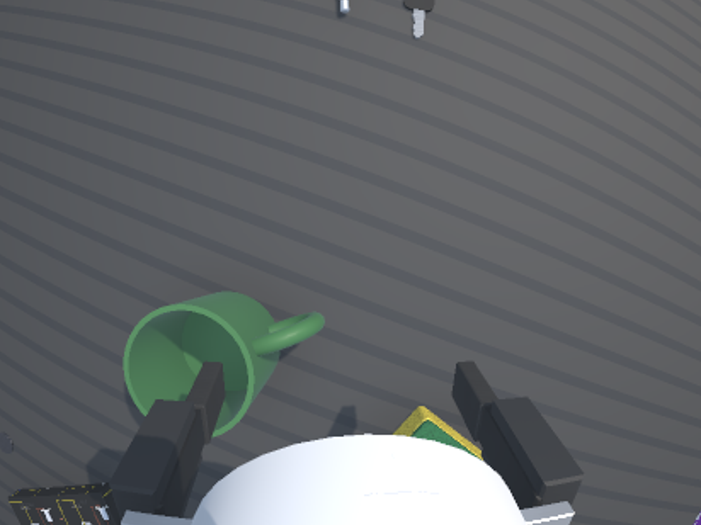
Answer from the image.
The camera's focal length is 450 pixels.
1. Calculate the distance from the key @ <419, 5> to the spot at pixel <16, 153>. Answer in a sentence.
The distance is about 346 mm.
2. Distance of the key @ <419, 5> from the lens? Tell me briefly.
Estimated at 293 mm.
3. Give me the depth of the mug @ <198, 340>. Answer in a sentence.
Its depth is about 295 mm.
